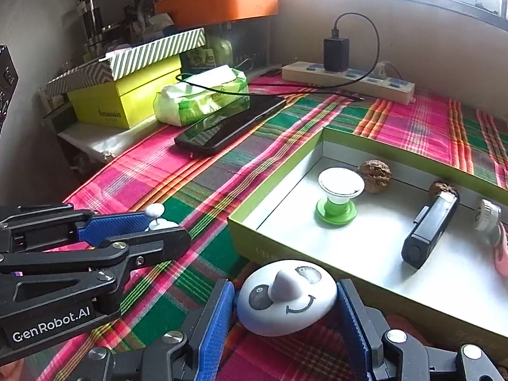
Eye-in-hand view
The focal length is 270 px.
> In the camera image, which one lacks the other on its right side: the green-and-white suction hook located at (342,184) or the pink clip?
The pink clip.
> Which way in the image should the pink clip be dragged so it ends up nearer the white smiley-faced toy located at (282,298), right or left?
Left.
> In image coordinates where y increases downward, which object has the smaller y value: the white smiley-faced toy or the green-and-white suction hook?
The green-and-white suction hook.
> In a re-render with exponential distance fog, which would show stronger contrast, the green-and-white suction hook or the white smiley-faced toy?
The white smiley-faced toy.
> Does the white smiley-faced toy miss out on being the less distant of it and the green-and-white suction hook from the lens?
No.
